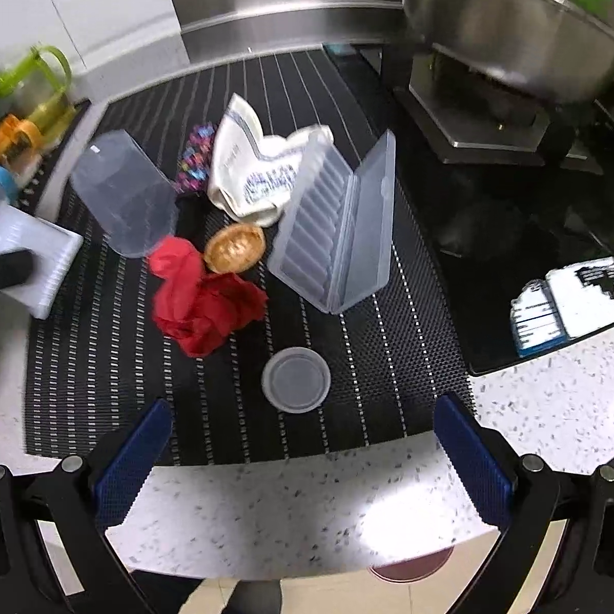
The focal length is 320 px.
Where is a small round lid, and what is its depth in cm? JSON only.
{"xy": [296, 380], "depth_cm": 15.3}
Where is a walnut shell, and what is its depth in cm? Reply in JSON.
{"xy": [235, 247], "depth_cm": 17.5}
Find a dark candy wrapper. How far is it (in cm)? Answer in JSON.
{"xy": [193, 157], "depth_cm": 19.8}
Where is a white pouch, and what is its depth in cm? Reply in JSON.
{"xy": [256, 174], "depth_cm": 19.1}
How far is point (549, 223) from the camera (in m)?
0.17
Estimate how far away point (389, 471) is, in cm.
13.9
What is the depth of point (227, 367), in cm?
16.6
